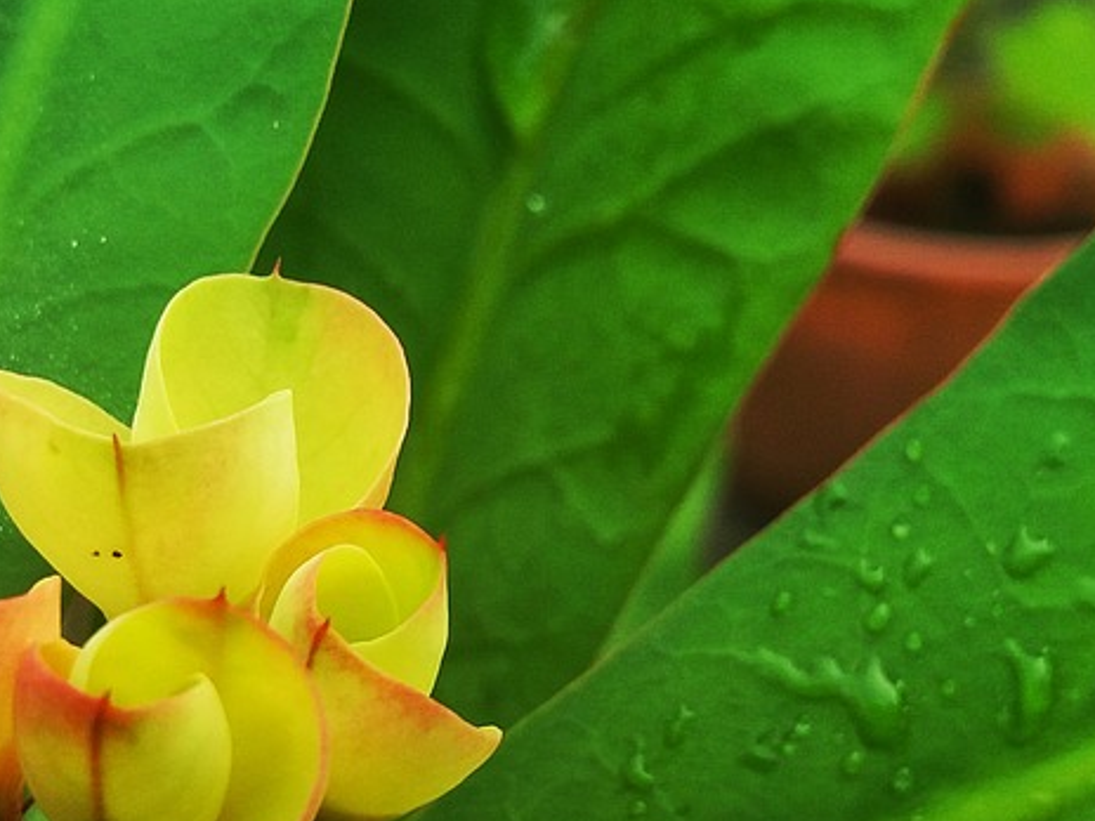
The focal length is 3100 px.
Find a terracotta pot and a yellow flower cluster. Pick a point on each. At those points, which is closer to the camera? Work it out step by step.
Terracotta pot: at (912, 305), depth ≈ 58.7 cm
Yellow flower cluster: at (100, 730), depth ≈ 13.2 cm
Depths: 13.2 < 58.7
Closer: yellow flower cluster
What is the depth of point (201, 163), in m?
0.180
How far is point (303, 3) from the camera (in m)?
0.180
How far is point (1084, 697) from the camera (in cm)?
16.5
